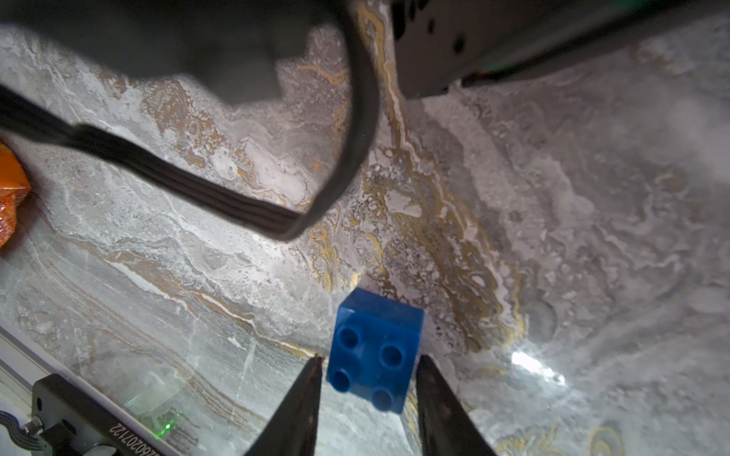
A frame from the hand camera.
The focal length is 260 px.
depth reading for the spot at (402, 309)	4 in
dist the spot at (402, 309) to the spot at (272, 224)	3 in
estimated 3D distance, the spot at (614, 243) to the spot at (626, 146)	1 in
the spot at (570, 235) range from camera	4 in
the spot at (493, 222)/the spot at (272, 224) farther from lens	The spot at (272, 224)
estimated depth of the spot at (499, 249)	4 in
